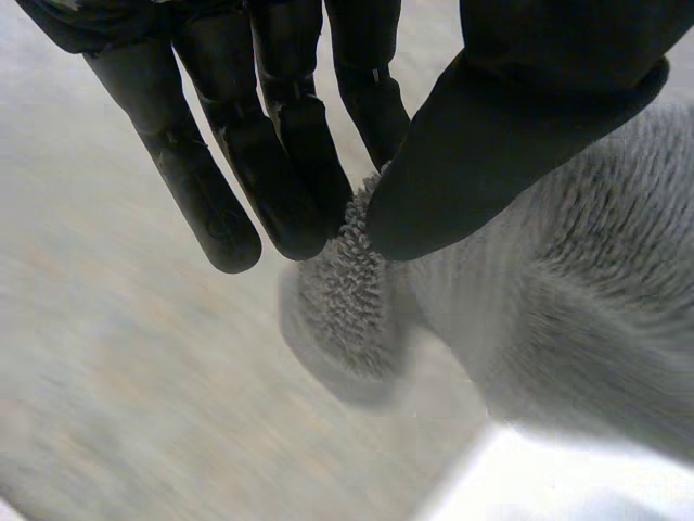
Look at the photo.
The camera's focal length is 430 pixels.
What's the z-distance of the point at (136, 148) from the camera, in inches?

20.9 inches

How far is the point at (278, 363) from the point at (136, 148), in inches?

12.8 inches

the depth at the point at (278, 272), in inches?

21.7 inches

Could you estimate how far the point at (281, 458) is from the camera, in inches?

21.3 inches

What is the depth separation between the point at (563, 485) and the point at (278, 363), the farther of the two, in inches?

5.3 inches

What depth does the camera see the point at (413, 486) at, in inches?

22.4 inches

Is the point at (347, 160) out past 48 inches from the camera?

No

How far is it from the point at (281, 458) over to the point at (347, 160), in inches?

15.8 inches

